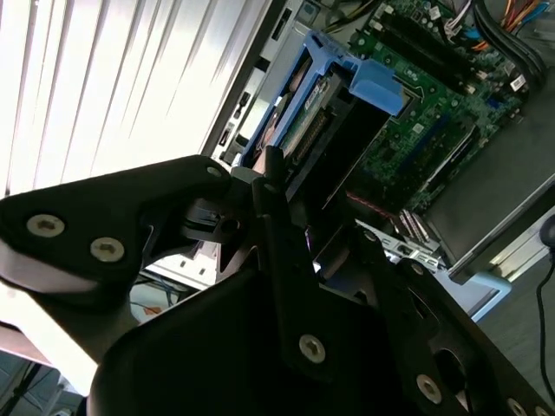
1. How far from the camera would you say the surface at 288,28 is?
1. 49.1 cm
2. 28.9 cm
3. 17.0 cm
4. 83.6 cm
2.
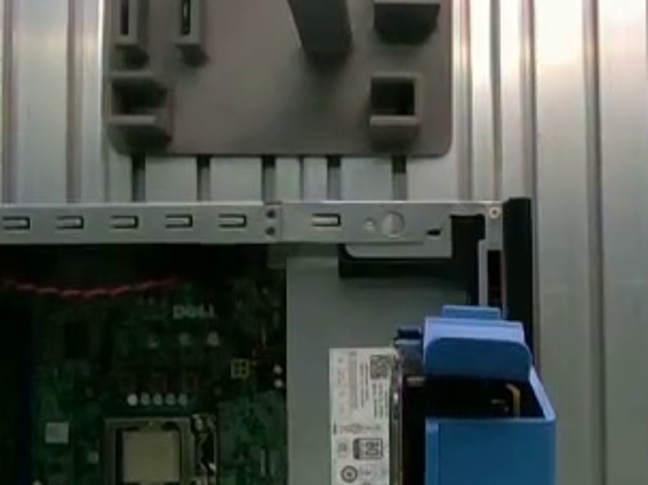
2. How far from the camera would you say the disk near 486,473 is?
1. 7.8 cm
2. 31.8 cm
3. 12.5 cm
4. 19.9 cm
3.
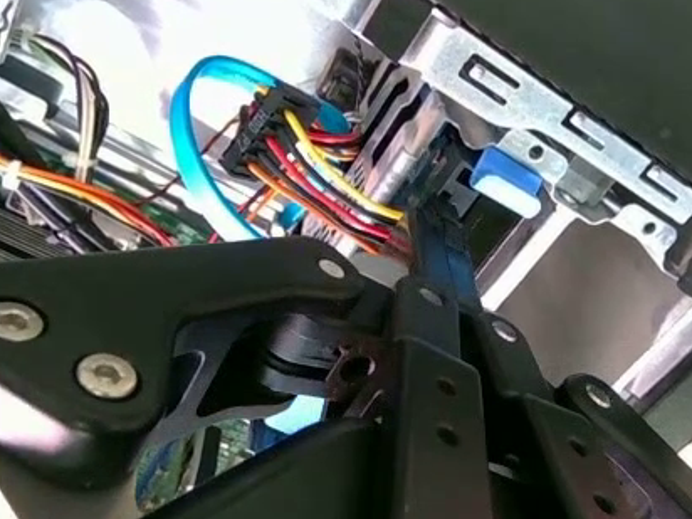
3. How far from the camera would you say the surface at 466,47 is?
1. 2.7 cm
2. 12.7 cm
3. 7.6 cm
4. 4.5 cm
2.
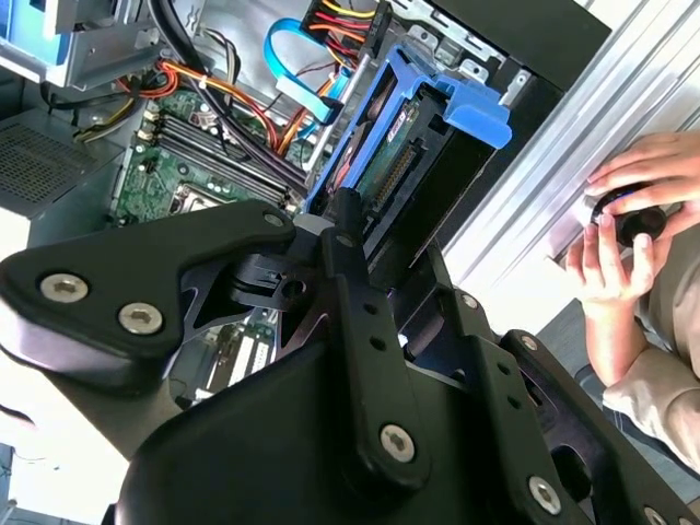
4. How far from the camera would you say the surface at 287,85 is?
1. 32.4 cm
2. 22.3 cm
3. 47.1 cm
2.
